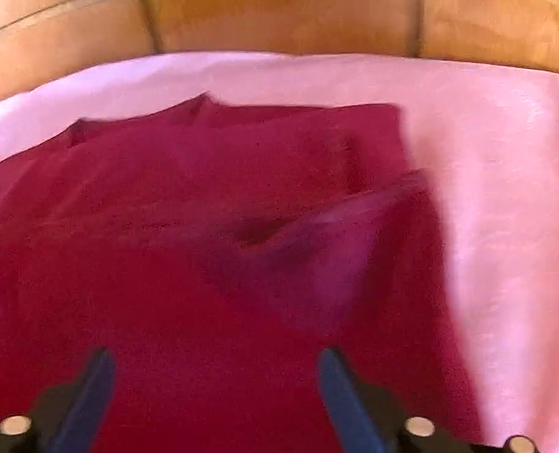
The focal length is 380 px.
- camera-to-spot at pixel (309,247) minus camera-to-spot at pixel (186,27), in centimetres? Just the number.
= -30.3
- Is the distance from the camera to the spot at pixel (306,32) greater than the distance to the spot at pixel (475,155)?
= Yes.
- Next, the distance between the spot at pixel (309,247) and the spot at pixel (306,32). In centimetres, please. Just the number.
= 42.2
